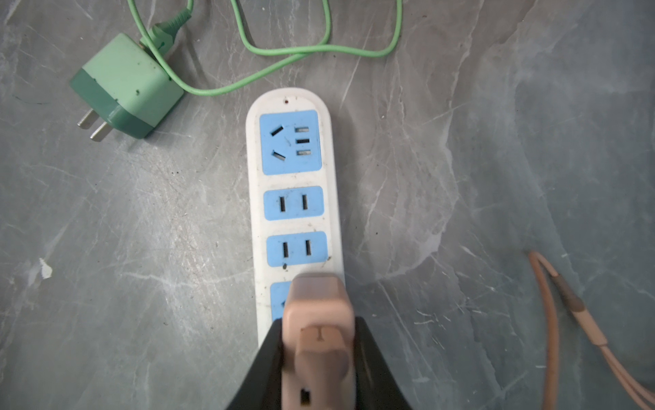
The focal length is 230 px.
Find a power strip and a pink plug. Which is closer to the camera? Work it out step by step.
Power strip: at (293, 213), depth ≈ 13.0 cm
Pink plug: at (319, 302), depth ≈ 8.1 cm
Compare the depths: 8.1 < 13.0
Answer: pink plug
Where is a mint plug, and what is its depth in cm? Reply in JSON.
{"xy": [124, 85], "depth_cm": 13.7}
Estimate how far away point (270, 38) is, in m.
0.168
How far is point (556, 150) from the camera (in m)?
0.165
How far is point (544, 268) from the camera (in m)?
0.159
